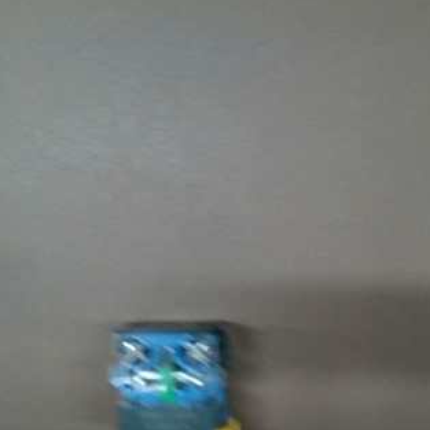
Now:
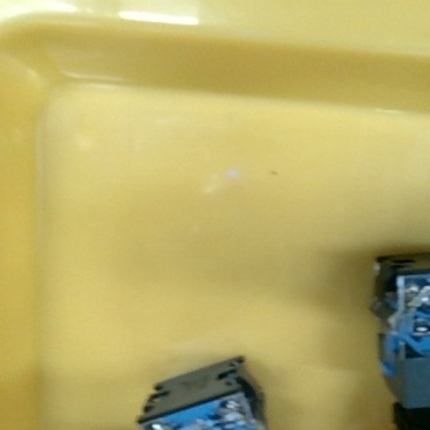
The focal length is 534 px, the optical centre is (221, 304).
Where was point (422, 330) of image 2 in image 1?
moved
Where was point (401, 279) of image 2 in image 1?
moved
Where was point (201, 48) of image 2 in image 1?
out of view
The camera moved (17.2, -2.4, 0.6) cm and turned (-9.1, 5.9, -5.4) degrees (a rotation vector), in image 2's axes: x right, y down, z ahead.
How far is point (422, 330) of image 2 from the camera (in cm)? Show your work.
In image 1: it moved, so can't triangulate
Depth by eye ≈ 14.6 cm
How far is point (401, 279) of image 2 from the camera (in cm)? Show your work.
In image 1: it moved, so can't triangulate
Depth by eye ≈ 14.4 cm
